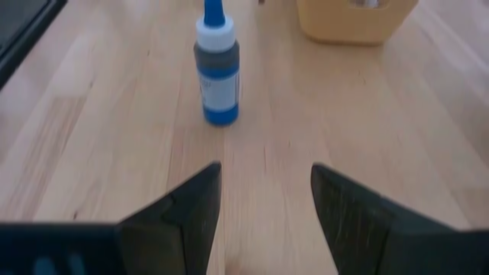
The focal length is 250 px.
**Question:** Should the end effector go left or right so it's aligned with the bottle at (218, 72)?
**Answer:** left

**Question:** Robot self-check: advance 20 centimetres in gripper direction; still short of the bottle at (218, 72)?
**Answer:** nope

